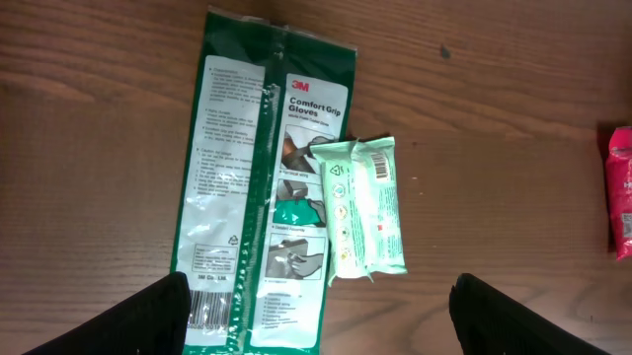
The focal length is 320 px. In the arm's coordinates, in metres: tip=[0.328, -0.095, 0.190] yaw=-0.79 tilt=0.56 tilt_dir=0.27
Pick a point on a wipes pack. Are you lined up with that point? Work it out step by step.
Wipes pack: pixel (364, 206)
Going straight down, the gripper lands at: (251, 222)
Gap right in the image ≈ 0.098 m
Gap up in the image ≈ 0.014 m
Image right, in the arm's axes = (cos(yaw), sin(yaw)) = (cos(-0.79), sin(-0.79)) = (0.704, -0.710)
Image up, in the arm's axes = (-sin(yaw), cos(yaw)) = (0.710, 0.704)
Move = gap right × image right + gap up × image up = 0.098 × (0.704, -0.710) + 0.014 × (0.710, 0.704) = (0.079, -0.060) m
New position = tip + move = (0.328, -0.095) + (0.079, -0.060) = (0.407, -0.155) m
Distance to move = √(0.079² + (-0.060)²) = 0.099 m
Lined up (within 0.02 m)? 0.099 ≥ 0.02, so no
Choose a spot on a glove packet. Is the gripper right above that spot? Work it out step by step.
Glove packet: pixel (237, 148)
Going straight down, the gripper lands at: (251, 222)
Gap right in the image ≈ -0.013 m
Gap up in the image ≈ 0.062 m
Image right, in the arm's axes = (cos(yaw), sin(yaw)) = (cos(-0.79), sin(-0.79)) = (0.704, -0.710)
Image up, in the arm's axes = (-sin(yaw), cos(yaw)) = (0.710, 0.704)
Move = gap right × image right + gap up × image up = -0.013 × (0.704, -0.710) + 0.062 × (0.710, 0.704) = (0.035, 0.053) m
New position = tip + move = (0.328, -0.095) + (0.035, 0.053) = (0.363, -0.042) m
Distance to move = √(0.035² + 0.053²) = 0.064 m
Lined up (within 0.02 m)? 0.064 ≥ 0.02, so no
